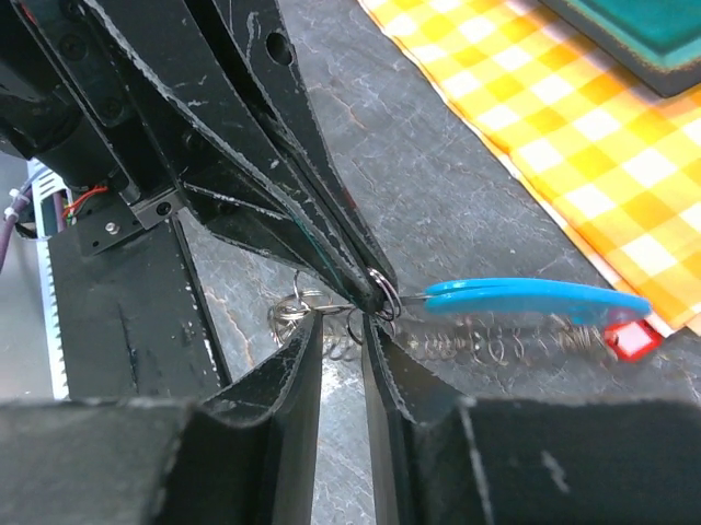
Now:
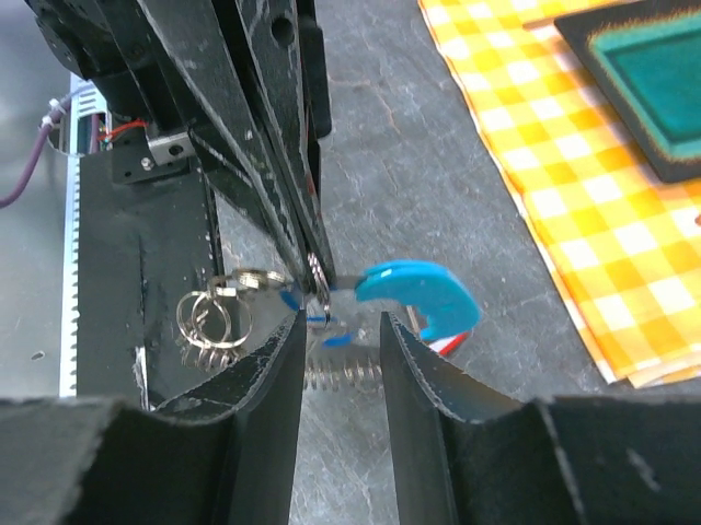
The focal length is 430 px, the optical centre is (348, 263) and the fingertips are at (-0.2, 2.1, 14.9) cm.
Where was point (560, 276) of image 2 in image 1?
[575, 230]
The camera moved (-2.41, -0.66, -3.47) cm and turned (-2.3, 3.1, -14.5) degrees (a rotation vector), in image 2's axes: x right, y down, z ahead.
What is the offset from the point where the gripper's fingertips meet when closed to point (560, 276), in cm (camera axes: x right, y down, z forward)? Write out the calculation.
Same point in image 1: (575, 230)
Lens distortion: small
With the camera's turn undone = (575, 230) rotated by (2.3, -3.1, 14.5) degrees = (550, 268)
Shift in x = 550 − 560 = -10 px
Pixels from centre = 550 − 348 = 202 px
Depth = (focal length × move right − pixels from centre × move ahead) / shift = (430 × (-2.41) − 202 × (-3.47)) / (-10) = (-1036.3 − (-700.94)) / (-10) = -335.36 / (-10) = 33.5 cm
Right of the camera = (x − centre x) × depth / focal length = (560 − 348) × 33.5 / 430 = 16.5 cm
Down from the camera = (y − centre y) × depth / focal length = (276 − 263) × 33.5 / 430 = 1.0 cm
From the fingertips = (right, down, depth) − fingertips = (16.5, 1.0, 33.5) − (-0.2, 2.1, 14.9) = (16.7, -1.1, 18.6) cm
If I closed now, would that point be between the fingertips? no
